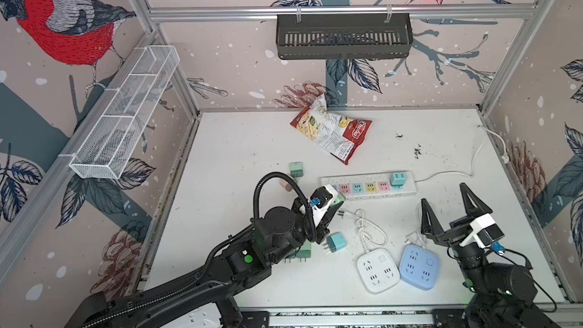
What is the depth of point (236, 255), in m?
0.571
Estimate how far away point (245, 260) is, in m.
0.568
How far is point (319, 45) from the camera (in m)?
1.073
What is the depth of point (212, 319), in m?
0.611
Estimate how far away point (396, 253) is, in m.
0.864
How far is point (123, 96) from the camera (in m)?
0.799
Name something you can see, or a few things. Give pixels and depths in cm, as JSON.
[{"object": "white wire mesh shelf", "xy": [126, 105], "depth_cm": 81.5}, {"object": "power strip white cable", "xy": [505, 158], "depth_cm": 111.3}, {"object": "red white chips bag", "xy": [342, 137], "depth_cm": 108.2}, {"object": "black hanging wire basket", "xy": [387, 36], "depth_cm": 95.3}, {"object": "white square power socket", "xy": [378, 270], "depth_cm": 81.1}]
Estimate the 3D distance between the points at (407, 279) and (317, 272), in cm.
23.9
